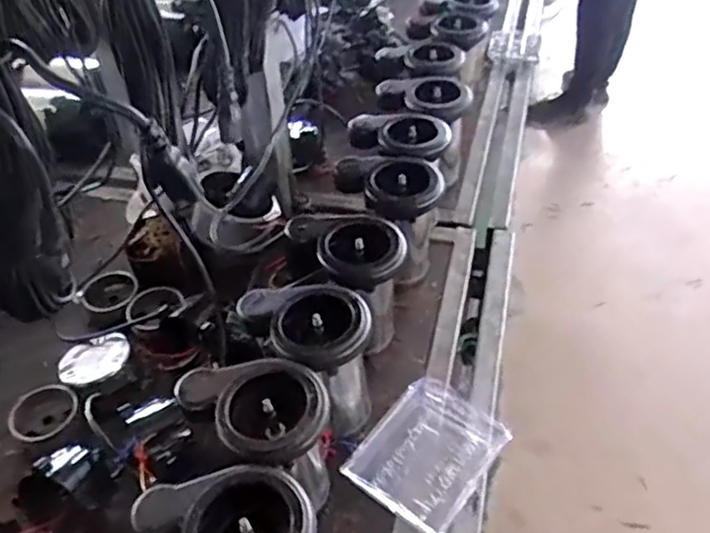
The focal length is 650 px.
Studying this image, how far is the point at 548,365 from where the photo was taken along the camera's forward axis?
1.832 meters

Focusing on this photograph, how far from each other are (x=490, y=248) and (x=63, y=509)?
787 mm

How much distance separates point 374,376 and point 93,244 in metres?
0.594

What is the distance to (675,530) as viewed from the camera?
160.7cm

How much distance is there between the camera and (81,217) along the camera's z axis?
1195 millimetres

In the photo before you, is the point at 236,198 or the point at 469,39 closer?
the point at 236,198

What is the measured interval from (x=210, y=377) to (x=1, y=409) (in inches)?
16.35

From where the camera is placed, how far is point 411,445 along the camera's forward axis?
0.853 m

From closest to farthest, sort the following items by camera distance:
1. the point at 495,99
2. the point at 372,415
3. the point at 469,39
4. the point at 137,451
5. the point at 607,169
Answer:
the point at 137,451
the point at 372,415
the point at 469,39
the point at 495,99
the point at 607,169

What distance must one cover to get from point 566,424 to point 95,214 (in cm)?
131.3

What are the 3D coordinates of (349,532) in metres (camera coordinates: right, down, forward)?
(-0.006, 0.318, 0.781)

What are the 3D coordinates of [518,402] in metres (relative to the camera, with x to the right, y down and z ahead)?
(0.450, 0.374, 1.804)

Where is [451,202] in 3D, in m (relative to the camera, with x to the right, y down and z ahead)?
(0.185, -0.123, 1.254)

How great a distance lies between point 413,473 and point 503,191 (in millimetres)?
623

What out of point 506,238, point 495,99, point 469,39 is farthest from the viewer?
point 495,99

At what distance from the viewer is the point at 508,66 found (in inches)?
64.30

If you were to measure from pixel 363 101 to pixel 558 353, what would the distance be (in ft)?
2.967

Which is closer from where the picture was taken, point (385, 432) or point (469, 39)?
point (385, 432)

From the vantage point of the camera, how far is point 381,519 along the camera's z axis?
789 mm

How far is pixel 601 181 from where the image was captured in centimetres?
257.9

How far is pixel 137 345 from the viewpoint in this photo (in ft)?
3.169

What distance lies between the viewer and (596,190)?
8.478ft
